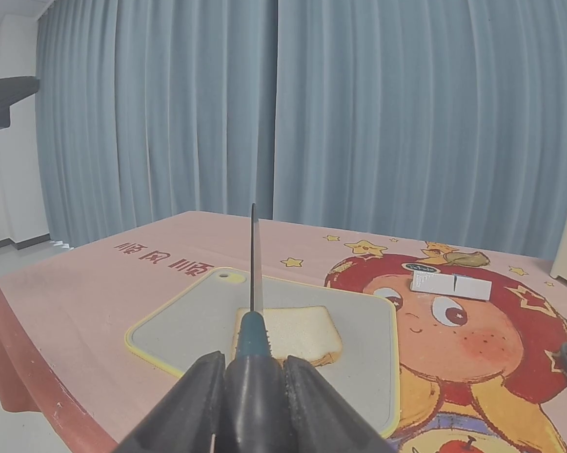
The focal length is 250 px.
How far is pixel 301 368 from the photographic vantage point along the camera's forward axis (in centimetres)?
7.6

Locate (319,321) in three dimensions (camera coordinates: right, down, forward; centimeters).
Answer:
(3.8, 9.7, 25.0)

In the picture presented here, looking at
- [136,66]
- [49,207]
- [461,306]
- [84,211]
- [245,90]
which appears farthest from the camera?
[49,207]

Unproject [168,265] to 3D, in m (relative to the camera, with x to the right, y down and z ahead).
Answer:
(-0.187, 0.065, 0.384)

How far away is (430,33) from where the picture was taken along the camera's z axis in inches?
30.19

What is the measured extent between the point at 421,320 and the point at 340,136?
897 mm

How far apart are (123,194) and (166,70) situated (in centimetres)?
90.0

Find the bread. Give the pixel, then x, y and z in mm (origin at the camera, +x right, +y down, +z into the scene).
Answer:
(290,332), at (7, 102, 232)

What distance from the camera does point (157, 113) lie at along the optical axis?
132.7 centimetres

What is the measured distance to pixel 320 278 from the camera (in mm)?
371

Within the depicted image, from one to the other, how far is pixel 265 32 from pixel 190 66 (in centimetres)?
46.3

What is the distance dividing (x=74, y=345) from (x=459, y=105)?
4.109ft

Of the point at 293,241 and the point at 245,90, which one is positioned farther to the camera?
the point at 245,90

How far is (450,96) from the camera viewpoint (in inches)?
32.79

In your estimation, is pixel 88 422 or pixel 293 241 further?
pixel 293 241

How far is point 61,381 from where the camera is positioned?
0.474ft

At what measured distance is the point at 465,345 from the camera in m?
0.224

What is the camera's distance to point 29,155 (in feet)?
6.354

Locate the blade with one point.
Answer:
[256, 262]
